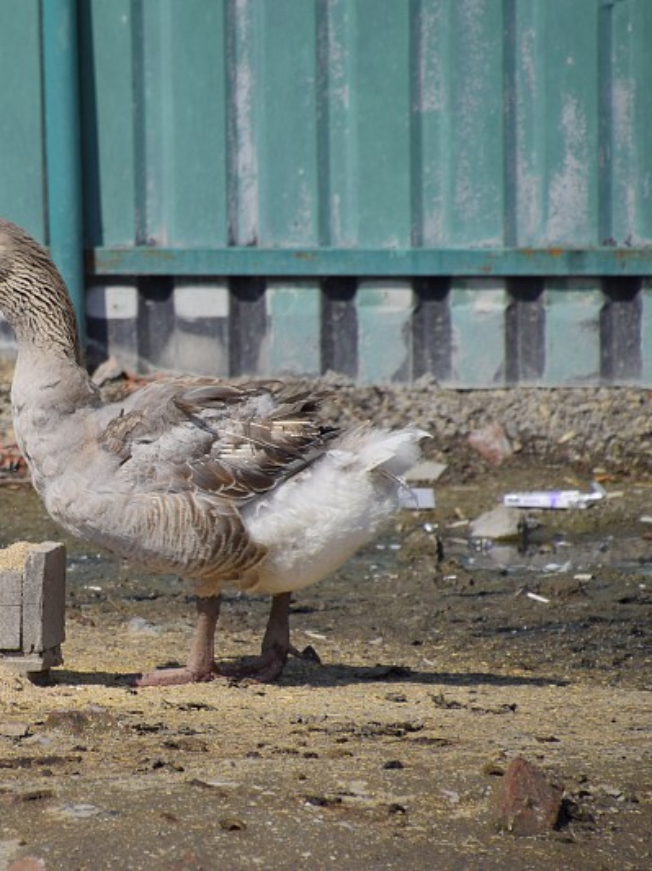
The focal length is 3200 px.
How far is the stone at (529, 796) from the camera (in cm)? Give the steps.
Edge pixels: (521, 757), (521, 836)
Physical size ≈ 18.8 cm
Apparent size = 836 - 757 = 79 px
Depth = focal length · physical size / apparent size = 3200 · 18.8 / 79 = 761.5 cm
